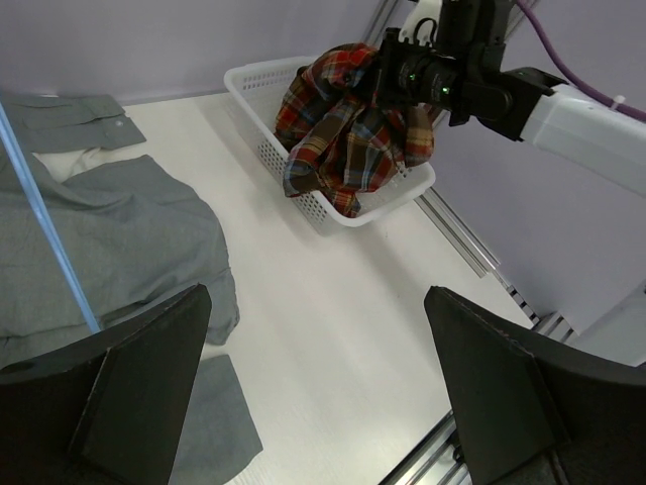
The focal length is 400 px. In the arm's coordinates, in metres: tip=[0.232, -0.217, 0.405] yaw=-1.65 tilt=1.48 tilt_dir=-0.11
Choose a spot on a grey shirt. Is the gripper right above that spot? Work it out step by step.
Grey shirt: at (121, 222)
Where the gripper would land: (197, 439)
Error right in the image ≈ -0.137 m
Error up in the image ≈ 0.217 m
Image right, in the arm's axes = (cos(yaw), sin(yaw)) = (cos(-1.65), sin(-1.65)) = (-0.079, -0.997)
Image up, in the arm's axes = (-sin(yaw), cos(yaw)) = (0.997, -0.079)
Move = error right × image right + error up × image up = -0.137 × (-0.079, -0.997) + 0.217 × (0.997, -0.079) = (0.227, 0.119) m
Goal = tip + move = (0.232, -0.217) + (0.227, 0.119) = (0.459, -0.098) m
Distance to move = √(0.227² + 0.119²) = 0.256 m
Lined up (within 0.02 m)? 0.256 ≥ 0.02, so no
